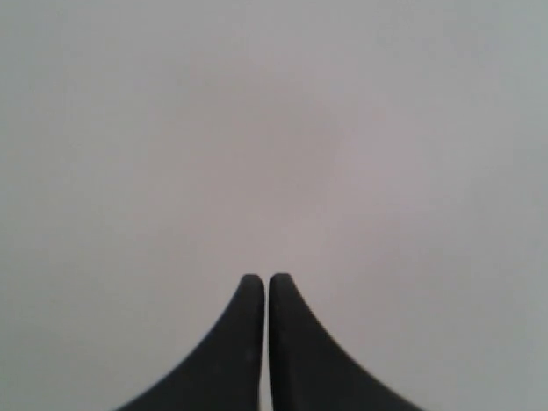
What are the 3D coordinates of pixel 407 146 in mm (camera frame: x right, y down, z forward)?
(183, -81, 590)

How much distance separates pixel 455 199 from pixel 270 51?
32.1 cm

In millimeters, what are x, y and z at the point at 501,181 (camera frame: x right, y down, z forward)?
(309, -33, 593)

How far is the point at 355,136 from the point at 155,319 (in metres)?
0.38

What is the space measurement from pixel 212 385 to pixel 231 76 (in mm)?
556

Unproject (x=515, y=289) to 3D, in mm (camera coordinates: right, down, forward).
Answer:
(329, 114, 604)

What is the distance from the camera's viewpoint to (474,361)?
0.61 m

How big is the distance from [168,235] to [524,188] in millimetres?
493

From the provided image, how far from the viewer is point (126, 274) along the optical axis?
0.62 m

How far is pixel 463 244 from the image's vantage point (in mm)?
595

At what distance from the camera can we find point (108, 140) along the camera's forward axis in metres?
0.59

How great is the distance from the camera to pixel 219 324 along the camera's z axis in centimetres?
9.1

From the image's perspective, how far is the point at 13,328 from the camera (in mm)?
624

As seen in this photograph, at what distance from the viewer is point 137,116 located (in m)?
0.59

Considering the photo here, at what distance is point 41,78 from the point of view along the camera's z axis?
1.889 ft

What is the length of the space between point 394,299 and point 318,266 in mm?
113

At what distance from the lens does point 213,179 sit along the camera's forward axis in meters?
0.59

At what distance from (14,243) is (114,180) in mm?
168
